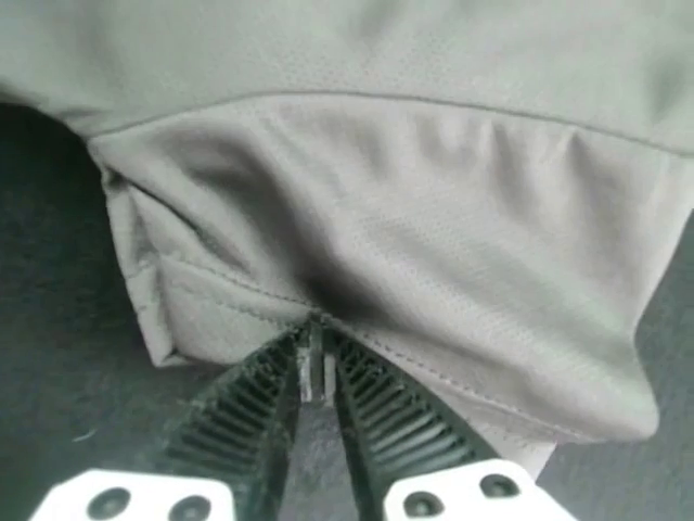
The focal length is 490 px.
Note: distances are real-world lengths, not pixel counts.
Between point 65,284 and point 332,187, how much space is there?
0.231 feet

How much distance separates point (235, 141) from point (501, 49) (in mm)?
79

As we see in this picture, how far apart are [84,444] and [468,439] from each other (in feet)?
0.320

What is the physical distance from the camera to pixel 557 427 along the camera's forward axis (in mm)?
145

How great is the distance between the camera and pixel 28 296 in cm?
12.0

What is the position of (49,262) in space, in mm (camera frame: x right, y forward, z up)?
(-70, 119, -2)

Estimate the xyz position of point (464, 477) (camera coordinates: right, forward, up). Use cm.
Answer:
(2.1, 8.4, -3.8)

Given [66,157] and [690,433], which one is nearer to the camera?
[66,157]

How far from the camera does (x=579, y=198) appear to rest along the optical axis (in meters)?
0.146

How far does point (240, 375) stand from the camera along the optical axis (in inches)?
4.39

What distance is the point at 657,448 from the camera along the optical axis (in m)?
0.154

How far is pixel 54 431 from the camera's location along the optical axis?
12.6cm

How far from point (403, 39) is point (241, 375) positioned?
0.315ft

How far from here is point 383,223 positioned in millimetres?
134

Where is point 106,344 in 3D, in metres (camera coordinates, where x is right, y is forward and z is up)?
(-0.059, 0.125, -0.023)

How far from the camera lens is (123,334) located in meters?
0.125

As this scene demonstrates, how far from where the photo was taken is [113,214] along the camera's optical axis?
0.397 feet

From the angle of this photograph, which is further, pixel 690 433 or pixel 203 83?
pixel 690 433

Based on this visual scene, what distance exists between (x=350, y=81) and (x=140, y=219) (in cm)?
6.5

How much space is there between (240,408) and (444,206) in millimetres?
77
